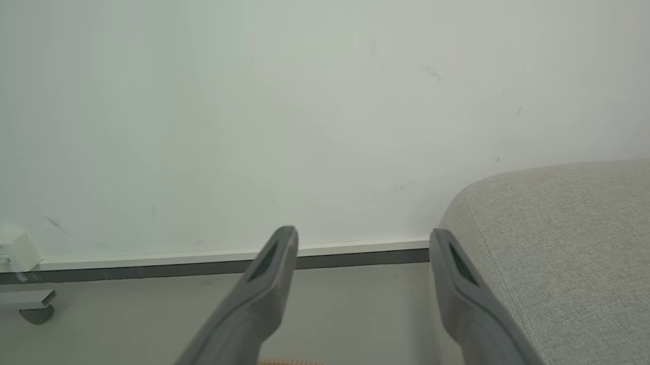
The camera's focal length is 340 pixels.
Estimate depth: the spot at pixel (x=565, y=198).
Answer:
32.2 cm
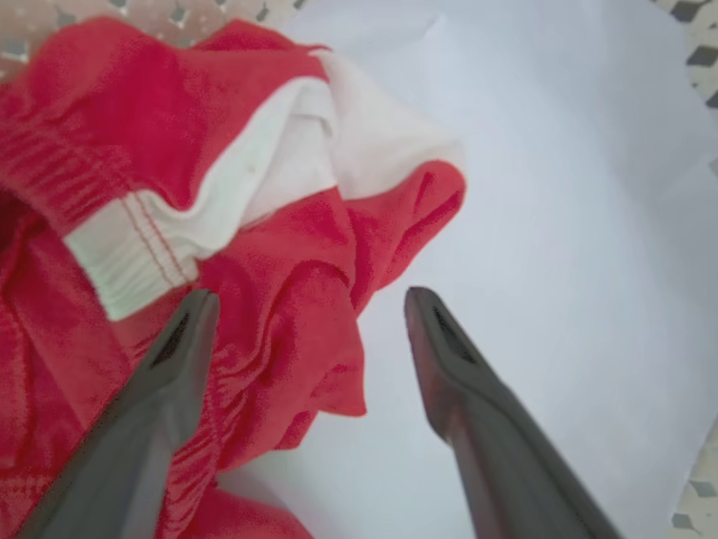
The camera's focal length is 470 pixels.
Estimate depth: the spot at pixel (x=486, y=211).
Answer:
16.2 cm
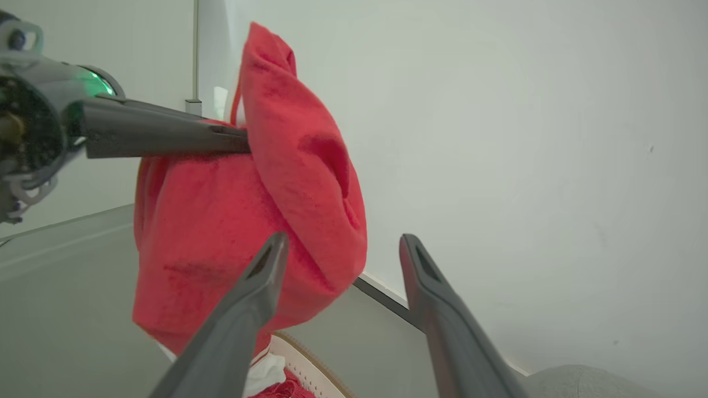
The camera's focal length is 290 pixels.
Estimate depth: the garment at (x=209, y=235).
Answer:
12.3 cm
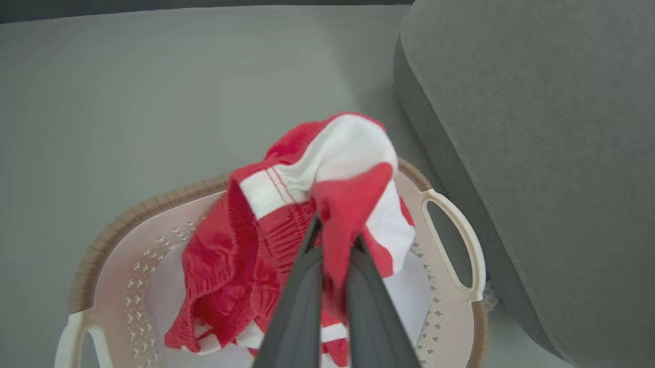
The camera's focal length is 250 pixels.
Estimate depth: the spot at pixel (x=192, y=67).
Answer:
38.4 cm
